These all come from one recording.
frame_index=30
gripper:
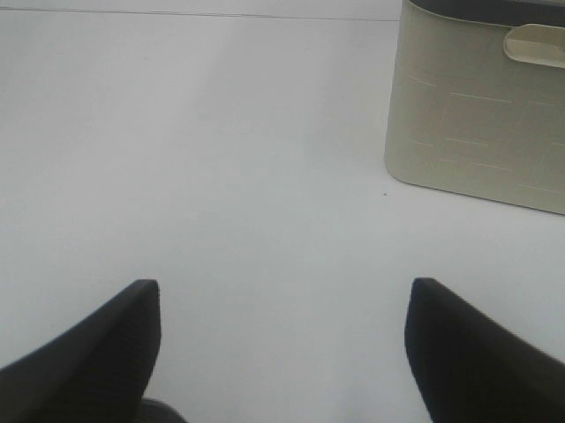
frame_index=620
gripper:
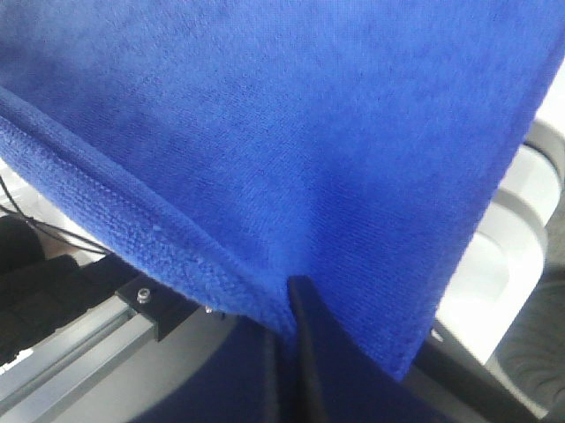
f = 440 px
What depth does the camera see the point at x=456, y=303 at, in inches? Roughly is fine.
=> 18 inches, roughly.
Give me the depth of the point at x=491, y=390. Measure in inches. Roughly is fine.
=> The point at x=491, y=390 sits about 12 inches away.
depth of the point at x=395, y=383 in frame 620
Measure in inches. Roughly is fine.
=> I'd estimate 3 inches.
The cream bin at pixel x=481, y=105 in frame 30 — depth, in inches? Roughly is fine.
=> Roughly 14 inches.
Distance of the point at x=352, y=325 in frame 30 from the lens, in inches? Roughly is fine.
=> Maybe 14 inches.
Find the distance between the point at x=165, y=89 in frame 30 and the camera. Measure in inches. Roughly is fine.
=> It's roughly 22 inches from the lens.
